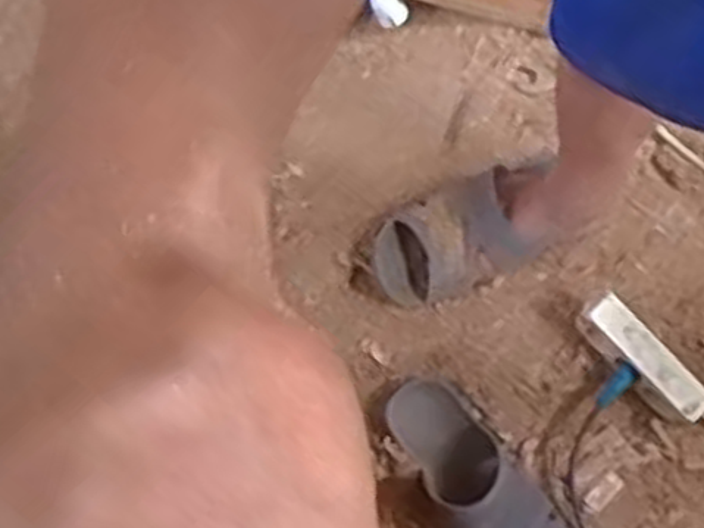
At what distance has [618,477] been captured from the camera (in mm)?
1092

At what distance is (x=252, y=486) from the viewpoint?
10.8 centimetres

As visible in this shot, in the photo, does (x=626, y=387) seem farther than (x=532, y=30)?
No

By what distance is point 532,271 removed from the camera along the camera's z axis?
1.175 m

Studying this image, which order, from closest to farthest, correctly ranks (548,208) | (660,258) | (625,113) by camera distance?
(625,113) → (548,208) → (660,258)

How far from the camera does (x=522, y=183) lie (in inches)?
45.72

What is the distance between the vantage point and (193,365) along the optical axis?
0.361ft

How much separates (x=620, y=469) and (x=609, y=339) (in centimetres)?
13.8

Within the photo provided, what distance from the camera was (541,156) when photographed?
120.7cm

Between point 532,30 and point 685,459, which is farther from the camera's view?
point 532,30

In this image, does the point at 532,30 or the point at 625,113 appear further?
the point at 532,30

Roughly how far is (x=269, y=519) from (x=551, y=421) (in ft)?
3.414

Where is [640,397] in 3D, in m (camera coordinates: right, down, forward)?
(0.310, 0.144, 1.120)

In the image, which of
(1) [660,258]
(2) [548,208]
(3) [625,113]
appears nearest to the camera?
(3) [625,113]

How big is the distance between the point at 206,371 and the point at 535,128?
45.54 inches

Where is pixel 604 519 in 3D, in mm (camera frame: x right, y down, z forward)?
(262, 266, 1077)

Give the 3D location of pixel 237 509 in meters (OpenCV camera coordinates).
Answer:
(-0.012, 0.025, 0.106)

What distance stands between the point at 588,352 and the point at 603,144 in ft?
0.945

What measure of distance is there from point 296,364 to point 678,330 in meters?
1.123

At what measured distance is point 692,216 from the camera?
3.918 feet

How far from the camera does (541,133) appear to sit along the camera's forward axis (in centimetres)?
122.3

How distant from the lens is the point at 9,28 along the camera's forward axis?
122.7 cm
